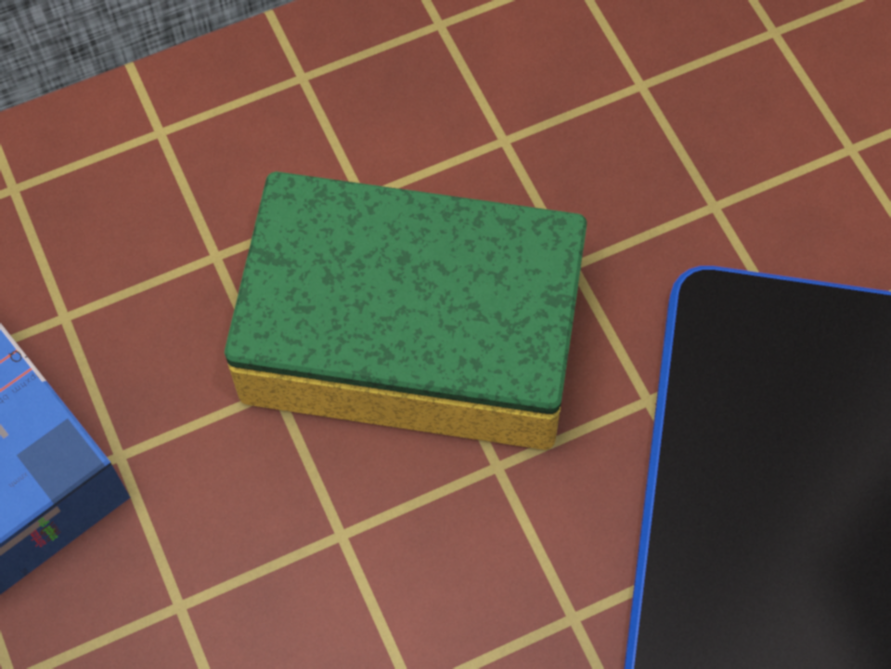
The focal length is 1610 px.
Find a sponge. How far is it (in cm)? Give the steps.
Position in the image: (407, 309)
Edge pixels: (241, 283), (571, 333)
Apparent size = √((571 - 241)² + (333 - 283)²) = 334 px
Physical size ≈ 8.5 cm
Depth = focal length × physical size / apparent size = 1610 × 8.5 / 334 = 41.0 cm
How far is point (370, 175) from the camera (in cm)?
46.3
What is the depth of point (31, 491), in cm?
39.4
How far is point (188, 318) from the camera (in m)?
0.445
